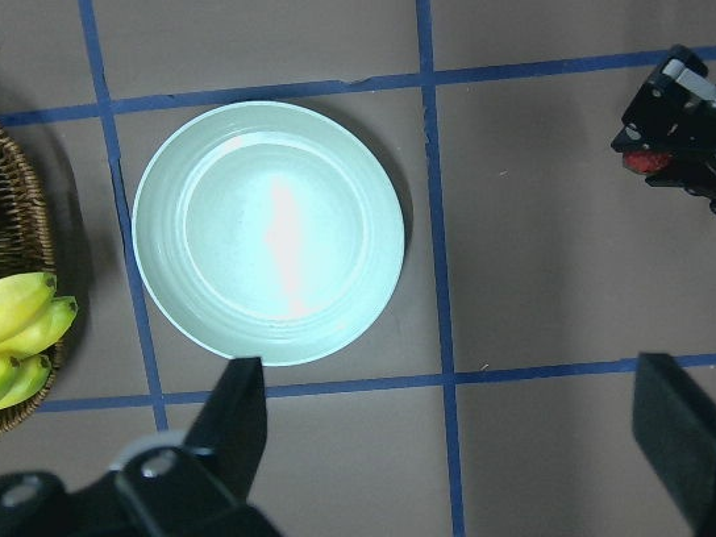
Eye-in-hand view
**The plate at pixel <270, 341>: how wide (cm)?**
19.8cm

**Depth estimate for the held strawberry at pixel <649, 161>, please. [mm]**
362mm

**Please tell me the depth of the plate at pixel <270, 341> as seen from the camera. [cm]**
47.6cm

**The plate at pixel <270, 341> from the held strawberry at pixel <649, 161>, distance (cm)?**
30.1cm

